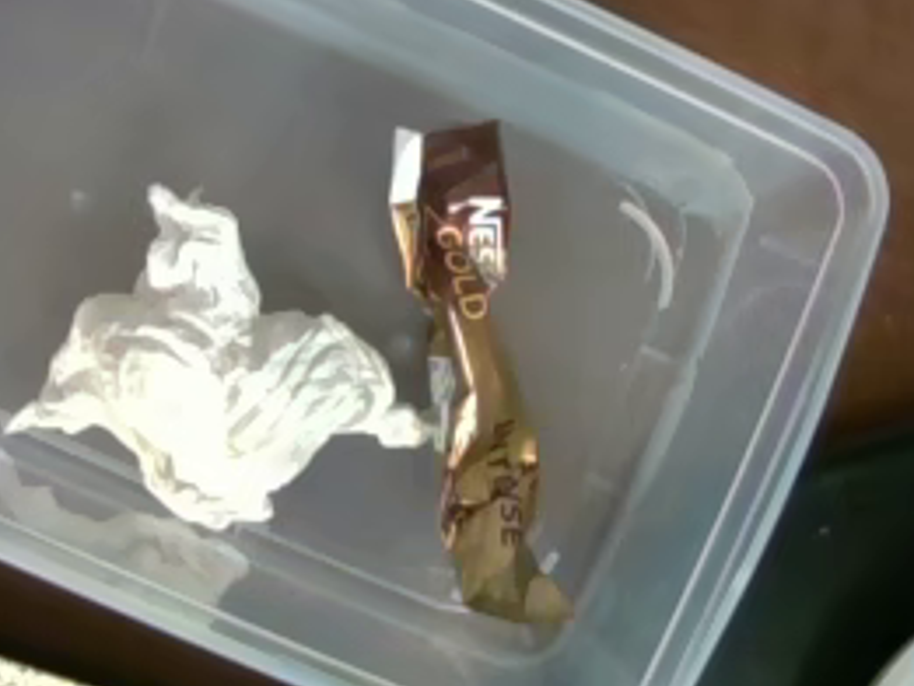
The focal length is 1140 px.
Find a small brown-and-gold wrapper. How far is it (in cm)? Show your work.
Location: (449, 176)
Endpoints: (439, 132), (511, 617)
Size in pixels = sqrt((511 - 439)**2 + (617 - 132)**2) = 490 px
Physical size ~ 15.2 cm
Depth = focal length * physical size / size in pixels = 1140 * 15.2 / 490 = 35.4 cm
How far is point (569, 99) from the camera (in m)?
0.374
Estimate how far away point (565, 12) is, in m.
0.293
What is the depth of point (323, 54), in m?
0.384
